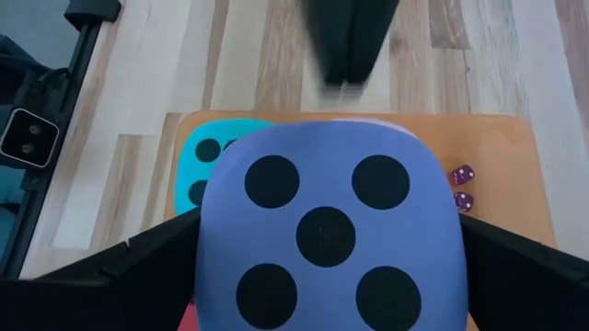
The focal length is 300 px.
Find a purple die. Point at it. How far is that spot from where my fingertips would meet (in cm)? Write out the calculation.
Where the fingertips would meet: at (324, 217), depth ≈ 10.9 cm
Purple die: at (463, 174), depth ≈ 25.6 cm
Forward = object depth - fingertip depth = 25.6 - 10.9 = 14.7 cm
Right of the fingertips ≈ 13.4 cm
Down from the fingertips ≈ -1.2 cm
Straight-line distance = sqrt(forward^2 + right^2 + down^2) = sqrt(14.7^2 + 13.4^2 + (-1.2)^2) = 19.9 cm
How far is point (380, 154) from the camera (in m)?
0.086
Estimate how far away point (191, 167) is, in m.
0.195
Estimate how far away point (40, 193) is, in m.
0.280
